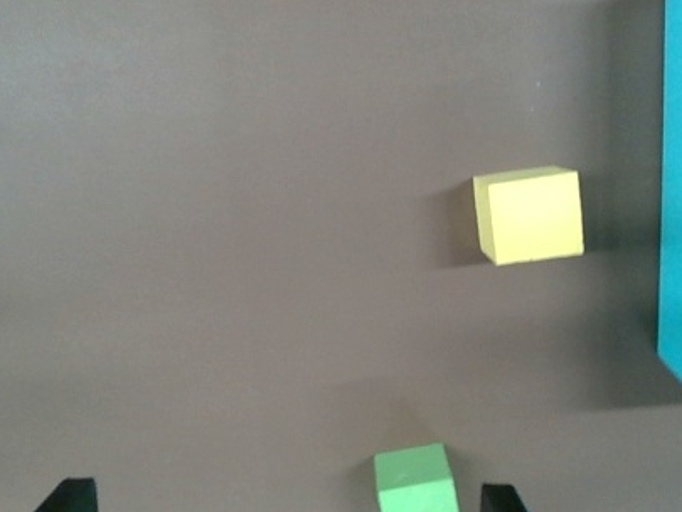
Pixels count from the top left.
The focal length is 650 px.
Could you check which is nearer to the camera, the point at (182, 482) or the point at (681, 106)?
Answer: point at (681, 106)
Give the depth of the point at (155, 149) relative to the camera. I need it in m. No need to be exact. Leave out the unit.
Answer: 0.52
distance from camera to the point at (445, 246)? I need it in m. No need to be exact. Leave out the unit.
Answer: 0.53
